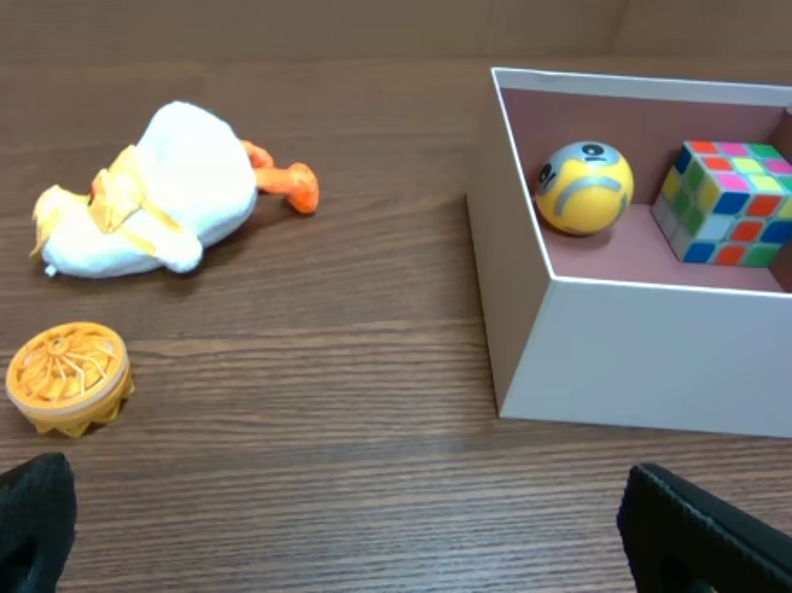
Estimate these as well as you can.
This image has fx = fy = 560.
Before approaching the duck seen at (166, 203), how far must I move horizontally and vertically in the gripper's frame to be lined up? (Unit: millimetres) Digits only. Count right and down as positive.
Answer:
[-99, 22]
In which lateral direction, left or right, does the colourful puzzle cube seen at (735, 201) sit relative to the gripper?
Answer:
right
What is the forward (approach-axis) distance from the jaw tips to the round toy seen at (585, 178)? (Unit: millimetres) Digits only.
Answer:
257
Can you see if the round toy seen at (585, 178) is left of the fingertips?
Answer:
no
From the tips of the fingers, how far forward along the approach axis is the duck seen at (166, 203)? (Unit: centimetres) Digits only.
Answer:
22.0
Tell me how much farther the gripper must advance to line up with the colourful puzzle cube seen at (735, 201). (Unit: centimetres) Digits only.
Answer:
24.1
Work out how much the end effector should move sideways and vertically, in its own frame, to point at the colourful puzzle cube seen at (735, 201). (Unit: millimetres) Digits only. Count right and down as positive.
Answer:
[223, 27]
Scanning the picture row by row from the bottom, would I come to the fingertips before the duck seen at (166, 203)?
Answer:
yes
